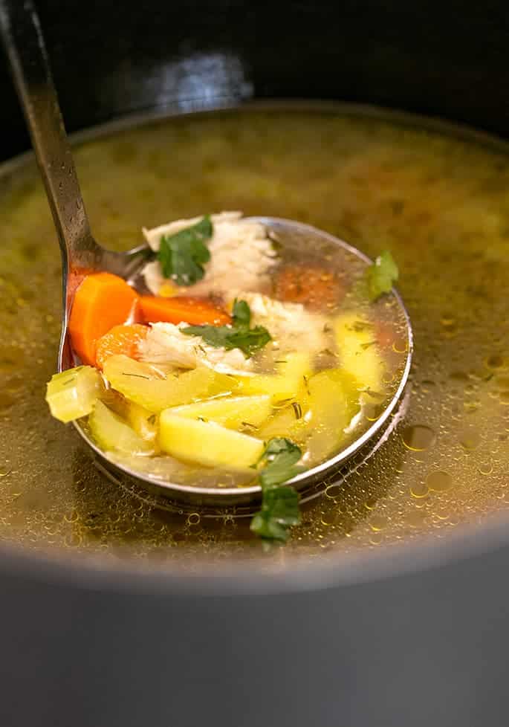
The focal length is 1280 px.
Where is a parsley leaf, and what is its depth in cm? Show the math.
Pixel: (278, 492)
Edge pixels: (273, 539), (282, 437)
Span in pixels = √((282 − 273)² + (539 − 437)²) = 102 px
True span ≈ 2.4 cm
Distance = focal length × true span ÷ span in pixels = 1280 × 2.4 ÷ 102 = 30.1 cm
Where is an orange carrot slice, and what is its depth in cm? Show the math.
Pixel: (98, 311)
Edge pixels: (76, 352), (117, 276)
Span in pixels = √((117 − 76)² + (352 − 276)²) = 86 px
True span ≈ 2.4 cm
Distance = focal length × true span ÷ span in pixels = 1280 × 2.4 ÷ 86 = 35.7 cm
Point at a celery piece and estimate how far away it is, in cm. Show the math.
Pixel: (116, 433)
Edge pixels: (90, 415), (151, 453)
Span in pixels = √((151 − 90)² + (453 − 415)²) = 72 px
True span ≈ 1.8 cm
Distance = focal length × true span ÷ span in pixels = 1280 × 1.8 ÷ 72 = 32.0 cm
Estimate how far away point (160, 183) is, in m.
0.442
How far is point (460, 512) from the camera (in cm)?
32.4
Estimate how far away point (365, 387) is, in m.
0.331
